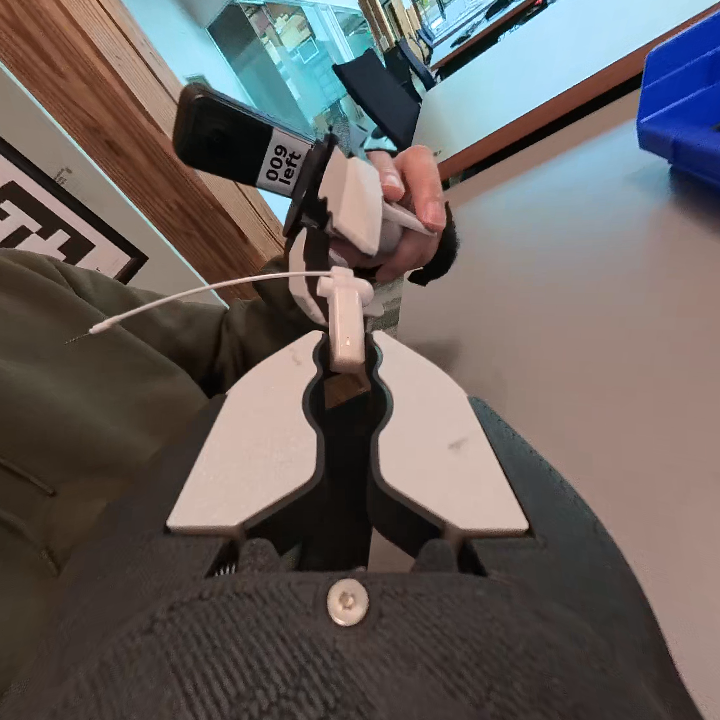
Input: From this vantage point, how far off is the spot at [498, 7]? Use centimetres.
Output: 235.8 cm
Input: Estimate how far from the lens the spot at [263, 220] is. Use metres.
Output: 0.799 m
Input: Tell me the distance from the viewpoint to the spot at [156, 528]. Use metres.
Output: 0.062 m
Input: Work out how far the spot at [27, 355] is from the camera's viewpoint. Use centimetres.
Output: 29.1 cm
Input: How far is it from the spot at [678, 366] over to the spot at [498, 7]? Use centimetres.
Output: 327.7 cm
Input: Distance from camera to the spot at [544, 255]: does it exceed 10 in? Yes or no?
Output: yes
